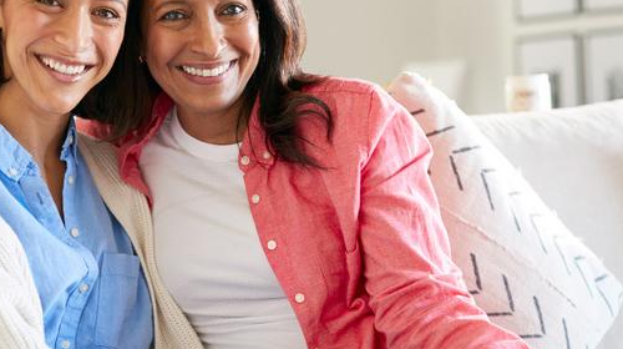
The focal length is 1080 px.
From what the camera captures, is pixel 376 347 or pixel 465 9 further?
pixel 465 9

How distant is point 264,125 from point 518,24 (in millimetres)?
5108

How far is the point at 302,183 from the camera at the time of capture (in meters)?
1.60

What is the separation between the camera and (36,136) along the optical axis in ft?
5.11

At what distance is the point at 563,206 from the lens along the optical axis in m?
2.07

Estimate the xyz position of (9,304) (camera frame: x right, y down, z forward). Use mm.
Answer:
(-356, 153, 1261)

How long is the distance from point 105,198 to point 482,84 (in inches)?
211

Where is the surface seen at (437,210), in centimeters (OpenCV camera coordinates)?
(19, 5, 162)

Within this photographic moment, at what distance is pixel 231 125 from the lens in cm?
169

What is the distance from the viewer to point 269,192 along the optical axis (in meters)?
1.59

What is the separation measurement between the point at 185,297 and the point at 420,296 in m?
0.36

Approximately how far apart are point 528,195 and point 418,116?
25cm

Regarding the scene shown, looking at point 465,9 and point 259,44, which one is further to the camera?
point 465,9

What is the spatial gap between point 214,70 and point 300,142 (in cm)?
17

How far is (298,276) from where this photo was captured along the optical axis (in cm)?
154

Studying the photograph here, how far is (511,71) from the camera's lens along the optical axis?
21.6 feet

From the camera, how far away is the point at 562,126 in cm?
215

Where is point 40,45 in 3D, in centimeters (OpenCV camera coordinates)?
(-38, -18, 147)

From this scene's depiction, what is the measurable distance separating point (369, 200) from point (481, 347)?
0.27 meters

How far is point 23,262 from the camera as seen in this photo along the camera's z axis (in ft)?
4.50
